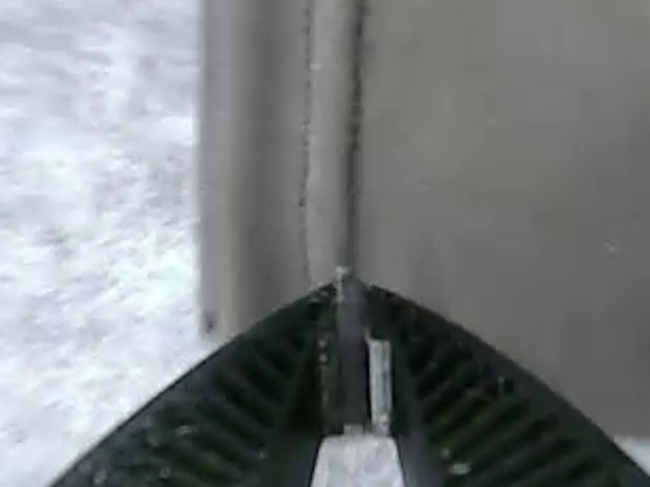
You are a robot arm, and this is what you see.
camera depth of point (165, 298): 5.8 inches
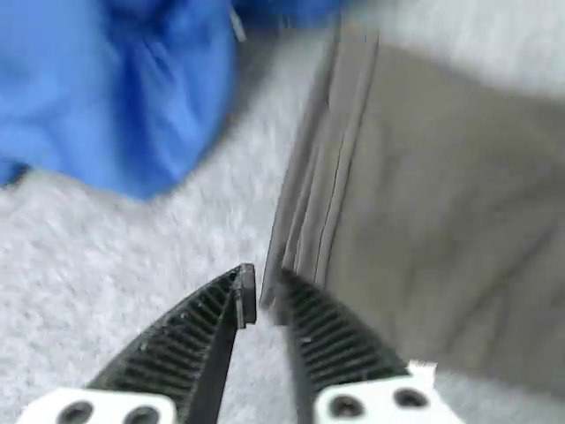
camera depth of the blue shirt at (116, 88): 7.0 inches
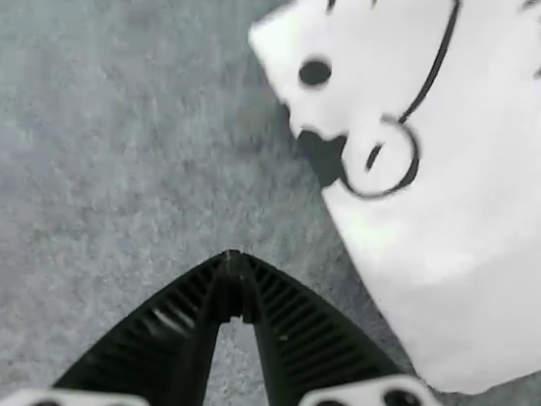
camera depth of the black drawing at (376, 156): 6.2 inches
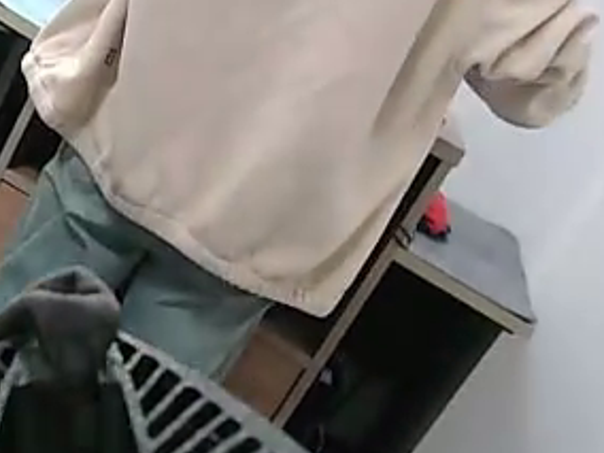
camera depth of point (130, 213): 41.7 inches
